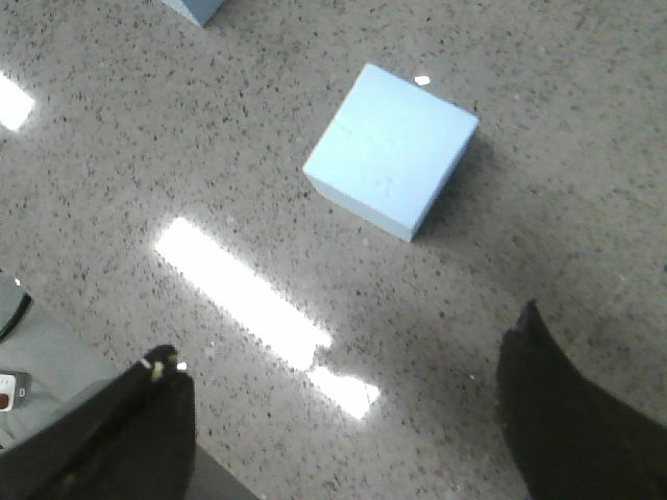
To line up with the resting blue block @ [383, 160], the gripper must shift right.
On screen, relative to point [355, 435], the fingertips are higher.
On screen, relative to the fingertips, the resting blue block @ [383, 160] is higher.
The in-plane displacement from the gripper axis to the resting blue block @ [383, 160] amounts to 2.0 cm right and 2.2 cm up.
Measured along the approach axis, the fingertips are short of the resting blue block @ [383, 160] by 13.1 cm.
